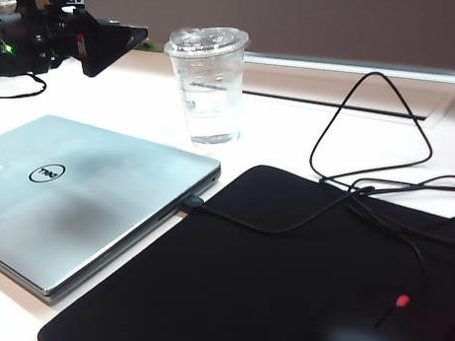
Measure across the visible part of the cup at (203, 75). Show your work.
Actual size ≈ 13.5 cm
Edge pixels: (196, 144), (208, 28)
Size in pixels = √((208 - 196)² + (144 - 28)²) = 117 px
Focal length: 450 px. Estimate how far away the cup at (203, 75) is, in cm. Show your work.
Distance = focal length × actual size / size in pixels = 450 × 13.5 / 117 = 51.9 cm
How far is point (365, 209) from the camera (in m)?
0.390
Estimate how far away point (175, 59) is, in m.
0.487
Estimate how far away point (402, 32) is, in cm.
61.7
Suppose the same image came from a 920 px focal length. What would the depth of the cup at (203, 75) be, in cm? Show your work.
Distance = focal length × actual size / size in pixels = 920 × 13.5 / 117 = 106.2 cm
